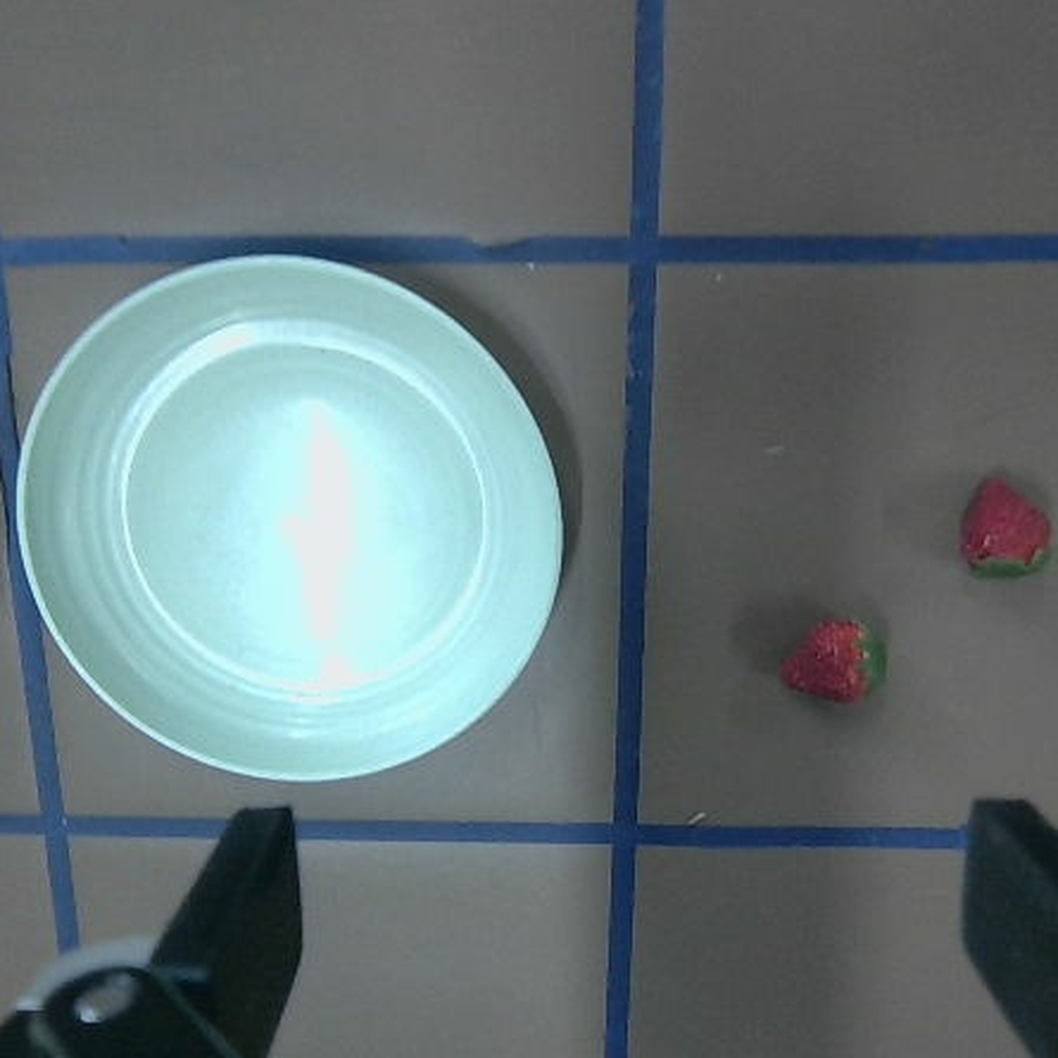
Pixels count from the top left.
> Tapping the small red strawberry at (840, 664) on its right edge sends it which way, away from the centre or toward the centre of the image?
toward the centre
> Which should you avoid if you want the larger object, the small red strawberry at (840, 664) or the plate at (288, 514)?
the small red strawberry
